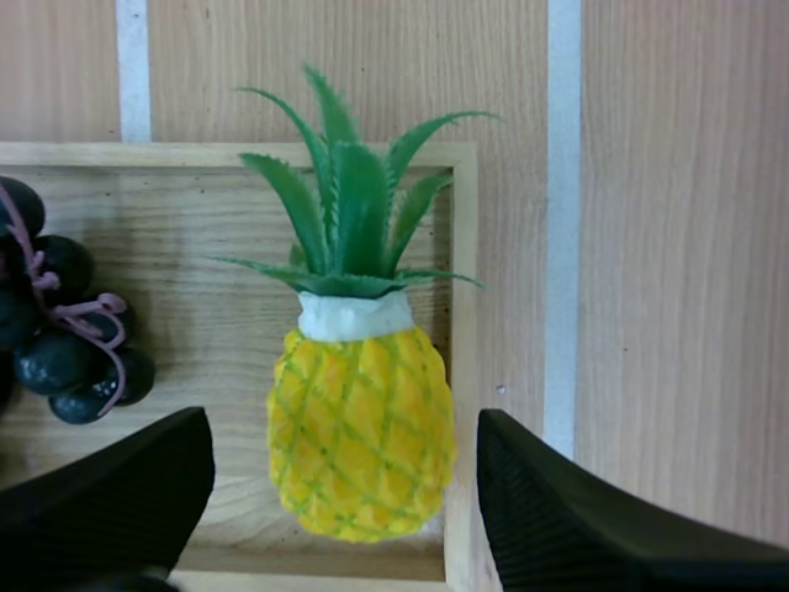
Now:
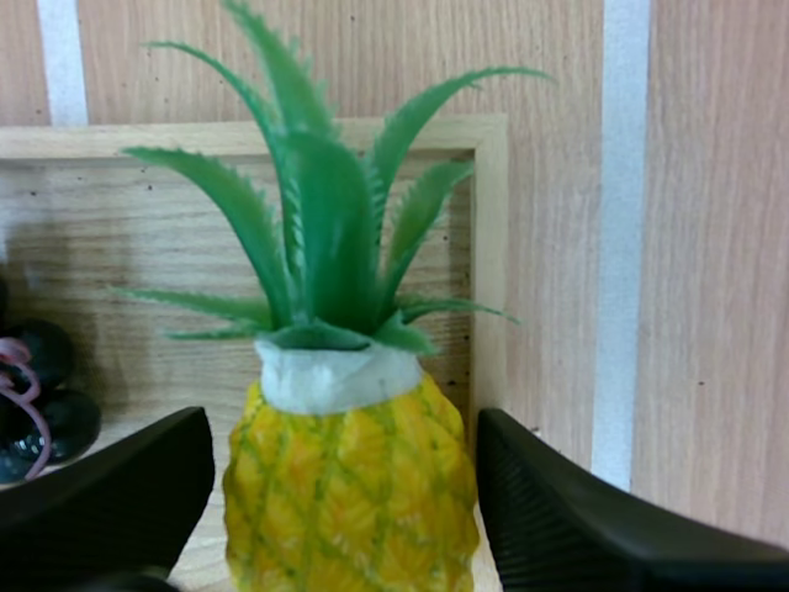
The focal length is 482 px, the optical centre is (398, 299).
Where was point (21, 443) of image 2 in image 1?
[97, 386]
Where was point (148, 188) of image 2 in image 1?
[201, 191]
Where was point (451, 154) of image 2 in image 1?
[436, 170]
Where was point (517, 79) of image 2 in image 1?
[485, 118]
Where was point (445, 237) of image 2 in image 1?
[431, 233]
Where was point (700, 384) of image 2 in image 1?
[625, 350]
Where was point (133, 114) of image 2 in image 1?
[188, 135]
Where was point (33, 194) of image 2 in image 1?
[108, 194]
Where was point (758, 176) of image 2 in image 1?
[661, 193]
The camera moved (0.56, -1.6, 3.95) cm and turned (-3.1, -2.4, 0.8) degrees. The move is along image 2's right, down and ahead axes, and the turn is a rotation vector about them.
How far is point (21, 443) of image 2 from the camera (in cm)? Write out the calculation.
Match in image 1: (97, 386)
Lens distortion: small
With the camera's turn undone = (97, 386) rotated by (3.1, 2.4, -0.8) degrees = (128, 361)
Parallax in x = 128 − 21 = 107 px
Pixels from centre = 128 − 398 = -270 px
Depth = (focal length × move right − pixels from centre × move ahead) / parallax = (482 × 0.56 − (-270) × 3.95) / 107 = (269.92 − (-1066.5)) / 107 = 1336.42 / 107 = 12.5 cm
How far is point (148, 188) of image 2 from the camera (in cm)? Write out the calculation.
Match in image 1: (201, 191)
Lens distortion: small
With the camera's turn undone = (201, 191) rotated by (3.1, 2.4, -0.8) degrees = (220, 168)
Parallax in x = 220 − 148 = 72 px
Pixels from centre = 220 − 398 = -178 px
Depth = (focal length × move right − pixels from centre × move ahead) / parallax = (482 × 0.56 − (-178) × 3.95) / 72 = (269.92 − (-703.1)) / 72 = 973.02 / 72 = 13.5 cm
